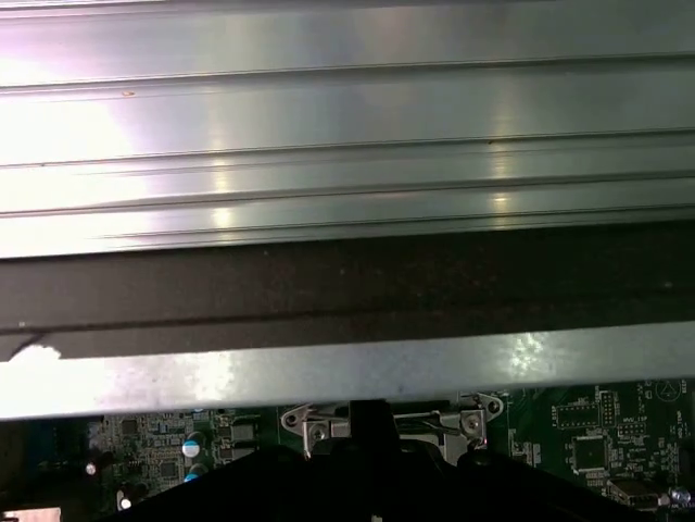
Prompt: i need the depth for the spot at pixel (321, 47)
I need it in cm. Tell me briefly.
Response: Looks like 22.1 cm.

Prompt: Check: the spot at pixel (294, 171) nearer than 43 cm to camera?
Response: yep

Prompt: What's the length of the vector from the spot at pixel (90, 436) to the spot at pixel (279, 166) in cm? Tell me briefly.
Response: Close to 15.7 cm.

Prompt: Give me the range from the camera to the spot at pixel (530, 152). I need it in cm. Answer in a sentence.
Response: The camera is 22.4 cm from the spot at pixel (530, 152).

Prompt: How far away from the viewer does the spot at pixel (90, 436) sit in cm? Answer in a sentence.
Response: It's 19.7 cm away.

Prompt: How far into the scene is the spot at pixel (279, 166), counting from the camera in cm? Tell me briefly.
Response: 22.4 cm from the camera.

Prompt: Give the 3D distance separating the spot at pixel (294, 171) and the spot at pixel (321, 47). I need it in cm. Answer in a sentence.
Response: The distance is about 6.5 cm.

